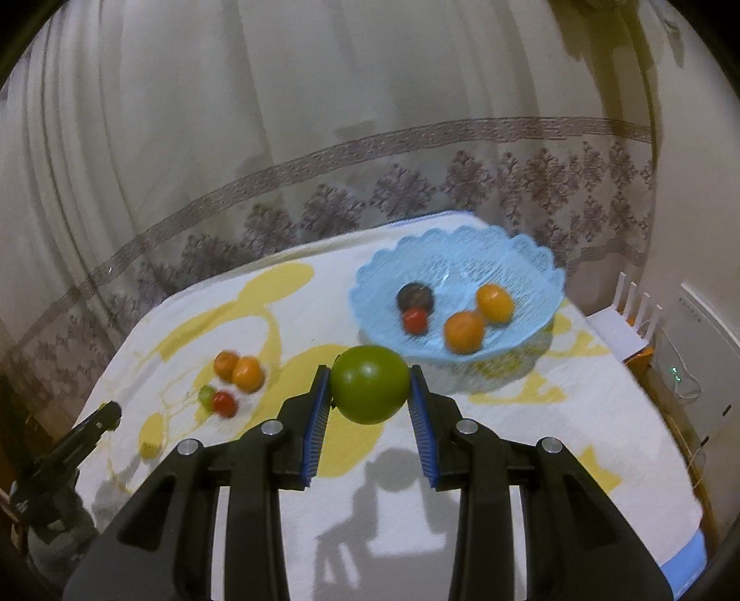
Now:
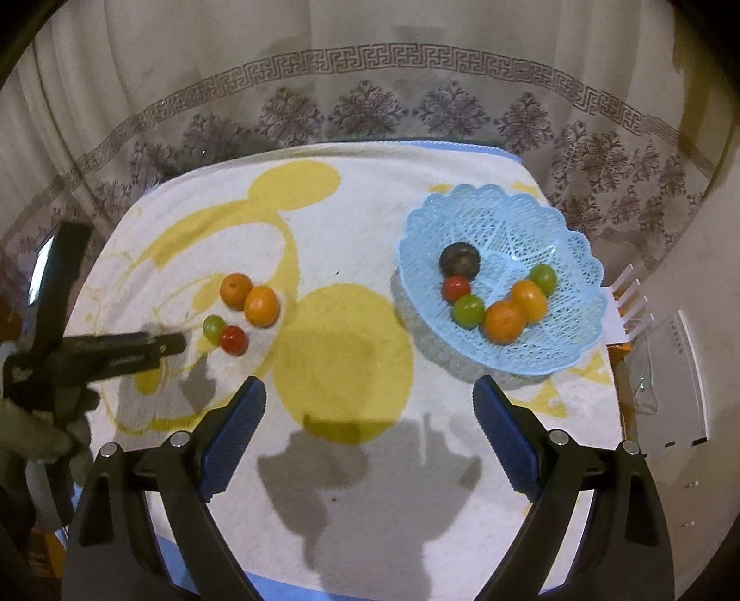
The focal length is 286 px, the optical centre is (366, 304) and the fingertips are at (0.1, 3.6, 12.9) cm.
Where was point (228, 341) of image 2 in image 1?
[218, 403]
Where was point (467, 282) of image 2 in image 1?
[426, 315]
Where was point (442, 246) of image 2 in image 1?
[396, 291]
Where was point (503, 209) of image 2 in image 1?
[449, 247]
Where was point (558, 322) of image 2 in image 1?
[523, 318]
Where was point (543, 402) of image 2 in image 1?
[532, 393]
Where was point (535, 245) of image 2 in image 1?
[487, 266]
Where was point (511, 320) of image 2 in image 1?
[466, 325]
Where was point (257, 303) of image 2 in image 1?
[243, 370]
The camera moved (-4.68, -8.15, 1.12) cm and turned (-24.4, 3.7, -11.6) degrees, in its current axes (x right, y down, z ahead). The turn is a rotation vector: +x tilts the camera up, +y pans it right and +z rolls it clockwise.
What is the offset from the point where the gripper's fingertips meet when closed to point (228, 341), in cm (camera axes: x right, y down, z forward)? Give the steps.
Match in image 1: (218, 403)
Lens distortion: too large to triangulate
Estimated depth ~ 25.5 cm
Right of the camera ~ -13.4 cm
Down from the camera ~ 3.7 cm
From the fingertips = (right, down, depth) - fingertips = (-13.4, 3.7, 25.5) - (0.1, 3.6, 12.9) = (-13.5, 0.1, 12.6) cm
Between the fingers? no
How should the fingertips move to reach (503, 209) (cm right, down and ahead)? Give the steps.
Match in image 1: (449, 247)
Lens distortion: too large to triangulate
Estimated depth ~ 29.1 cm
Right of the camera ~ 16.0 cm
Down from the camera ~ -11.0 cm
From the fingertips = (right, down, depth) - fingertips = (16.0, -11.0, 29.1) - (0.1, 3.6, 12.9) = (15.9, -14.6, 16.2) cm
Between the fingers? no
